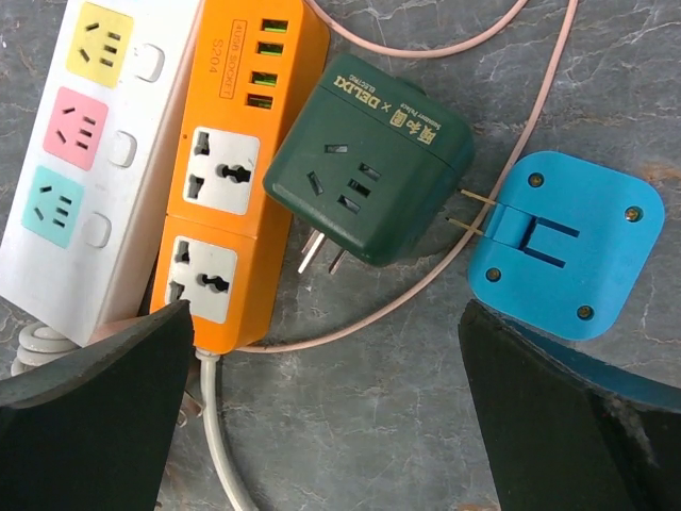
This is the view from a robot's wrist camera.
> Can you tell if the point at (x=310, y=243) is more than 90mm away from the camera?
yes
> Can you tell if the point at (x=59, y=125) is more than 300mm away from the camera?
no
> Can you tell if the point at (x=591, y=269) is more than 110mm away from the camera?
yes
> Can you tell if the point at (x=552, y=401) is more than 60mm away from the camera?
yes
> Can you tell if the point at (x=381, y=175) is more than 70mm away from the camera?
yes
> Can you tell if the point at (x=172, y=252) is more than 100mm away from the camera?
yes
